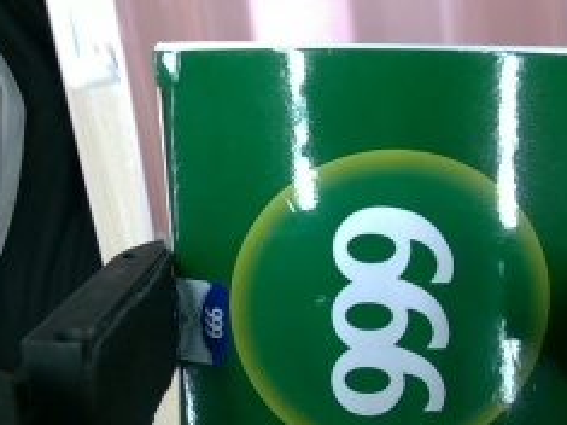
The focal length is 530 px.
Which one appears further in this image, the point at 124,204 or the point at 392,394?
the point at 124,204

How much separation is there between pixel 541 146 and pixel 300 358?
52 millimetres

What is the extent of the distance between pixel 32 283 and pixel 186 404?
0.332 metres

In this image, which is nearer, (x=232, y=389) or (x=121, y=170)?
(x=232, y=389)

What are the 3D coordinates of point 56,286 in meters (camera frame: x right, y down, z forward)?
(-0.160, 0.053, 0.387)

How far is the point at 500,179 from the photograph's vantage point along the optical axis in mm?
80

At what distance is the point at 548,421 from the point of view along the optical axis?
8.4 cm

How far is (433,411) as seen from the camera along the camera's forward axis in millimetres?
86

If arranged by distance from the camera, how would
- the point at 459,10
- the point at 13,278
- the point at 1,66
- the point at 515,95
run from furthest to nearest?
the point at 13,278, the point at 1,66, the point at 459,10, the point at 515,95

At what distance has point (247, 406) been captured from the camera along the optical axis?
9.1 centimetres

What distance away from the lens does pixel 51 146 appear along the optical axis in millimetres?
371

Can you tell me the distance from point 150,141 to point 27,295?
0.577ft

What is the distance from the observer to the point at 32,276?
1.258ft

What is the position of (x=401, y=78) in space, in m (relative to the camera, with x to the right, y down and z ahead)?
(0.018, -0.020, 0.079)

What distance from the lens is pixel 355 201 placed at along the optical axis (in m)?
0.083

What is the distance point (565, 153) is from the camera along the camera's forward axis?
0.256 feet

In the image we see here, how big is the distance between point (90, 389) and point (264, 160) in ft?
0.134

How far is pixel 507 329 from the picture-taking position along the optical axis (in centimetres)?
8.3

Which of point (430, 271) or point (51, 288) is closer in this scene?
point (430, 271)

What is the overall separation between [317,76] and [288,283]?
3.3cm

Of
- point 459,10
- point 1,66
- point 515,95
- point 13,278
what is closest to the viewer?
point 515,95

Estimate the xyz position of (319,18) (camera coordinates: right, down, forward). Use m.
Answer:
(0.020, -0.103, 0.281)
